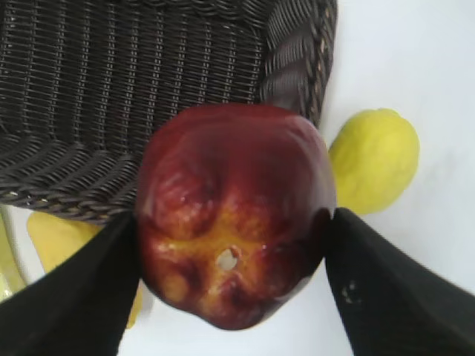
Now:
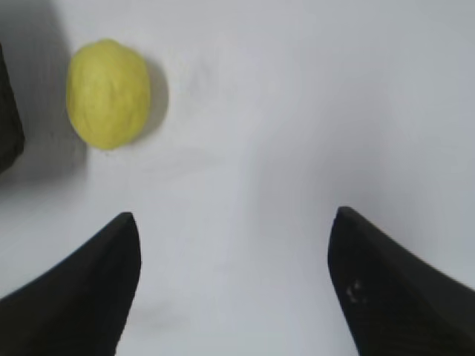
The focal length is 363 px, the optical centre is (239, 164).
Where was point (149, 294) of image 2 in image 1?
[318, 318]
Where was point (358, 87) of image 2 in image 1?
out of view
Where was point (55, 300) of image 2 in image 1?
on the gripper
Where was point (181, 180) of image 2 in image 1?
[398, 222]
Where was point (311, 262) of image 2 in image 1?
out of view
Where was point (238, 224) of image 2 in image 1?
hidden
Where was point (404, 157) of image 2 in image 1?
out of view
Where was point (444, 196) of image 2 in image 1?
out of view
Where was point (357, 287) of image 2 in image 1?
on the gripper
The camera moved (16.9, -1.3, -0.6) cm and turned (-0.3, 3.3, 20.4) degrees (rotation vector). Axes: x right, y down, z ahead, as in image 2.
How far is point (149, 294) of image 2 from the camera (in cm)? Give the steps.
Match in image 1: (318, 318)
Lens distortion: small
Without the rotation = (318, 318) rotated by (0.3, -3.3, -20.4) degrees = (344, 281)
Disparity in x = 344 - 149 = 195 px
Pixels from centre = 344 - 239 = 105 px
Depth = (focal length * move right - pixels from centre * move ahead) / disparity = (363 * 16.9 - 105 * (-0.6)) / 195 = (6134.7 - (-63)) / 195 = 6197.7 / 195 = 31.8 cm
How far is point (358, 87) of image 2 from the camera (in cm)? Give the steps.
Match in image 1: out of view, so can't triangulate
Depth ~ 30.1 cm
